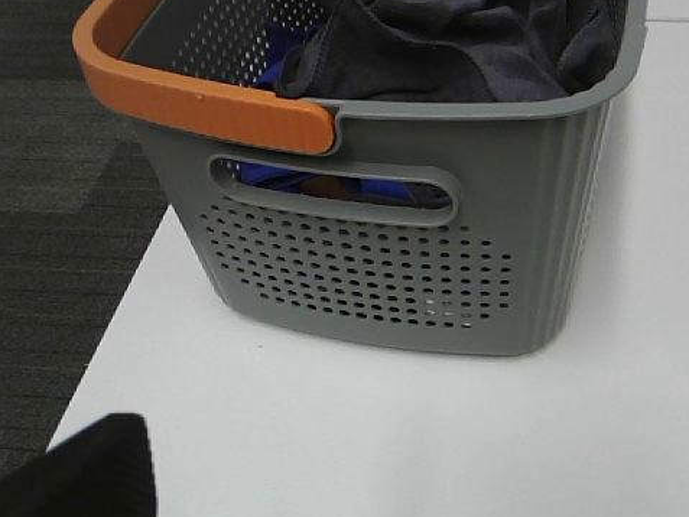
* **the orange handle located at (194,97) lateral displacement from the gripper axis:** 9.8 centimeters left
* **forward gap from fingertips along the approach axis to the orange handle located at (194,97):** 20.8 centimeters
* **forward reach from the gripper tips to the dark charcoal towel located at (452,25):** 43.8 centimeters
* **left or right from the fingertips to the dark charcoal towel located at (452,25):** Right
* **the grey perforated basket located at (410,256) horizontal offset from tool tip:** 0.9 centimeters left
